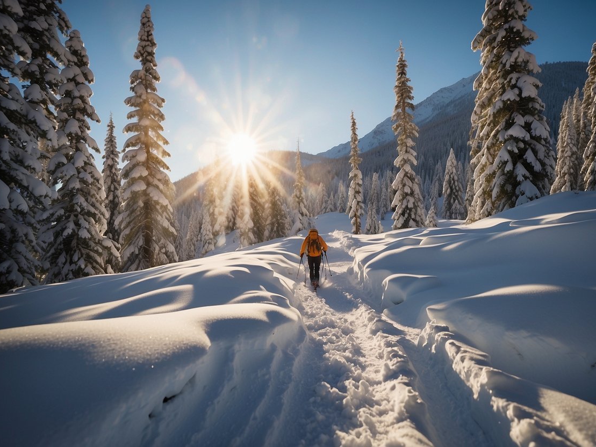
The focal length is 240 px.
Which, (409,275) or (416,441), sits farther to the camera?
(409,275)

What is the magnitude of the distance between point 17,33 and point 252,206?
27.6 m

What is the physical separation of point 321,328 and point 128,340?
3664 mm

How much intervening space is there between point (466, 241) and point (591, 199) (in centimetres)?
516

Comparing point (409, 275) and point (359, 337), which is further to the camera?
point (409, 275)

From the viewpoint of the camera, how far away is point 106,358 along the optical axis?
2458 millimetres

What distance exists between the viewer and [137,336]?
2867mm

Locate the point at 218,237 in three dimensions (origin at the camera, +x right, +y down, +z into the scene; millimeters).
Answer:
(-13102, 2395, 41015)

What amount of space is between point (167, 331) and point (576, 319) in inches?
208

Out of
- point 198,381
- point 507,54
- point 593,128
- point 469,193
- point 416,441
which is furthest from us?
point 469,193

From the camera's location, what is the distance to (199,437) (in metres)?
2.44

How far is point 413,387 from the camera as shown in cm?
322

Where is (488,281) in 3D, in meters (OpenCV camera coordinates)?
(4.01, 1.21, 5.02)

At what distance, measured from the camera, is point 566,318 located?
10.5 feet

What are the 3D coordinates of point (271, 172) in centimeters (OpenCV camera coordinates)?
(-393, -771, 3719)

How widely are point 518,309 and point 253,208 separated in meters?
33.8

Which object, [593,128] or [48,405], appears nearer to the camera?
[48,405]

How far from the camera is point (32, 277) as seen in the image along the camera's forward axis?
9.31 m

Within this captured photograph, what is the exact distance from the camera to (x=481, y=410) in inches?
105

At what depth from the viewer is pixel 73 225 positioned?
12.4 meters

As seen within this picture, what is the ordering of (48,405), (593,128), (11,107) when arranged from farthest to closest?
(593,128) > (11,107) > (48,405)

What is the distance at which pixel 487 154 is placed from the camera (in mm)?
12414

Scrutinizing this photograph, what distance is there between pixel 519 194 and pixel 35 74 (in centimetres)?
2256
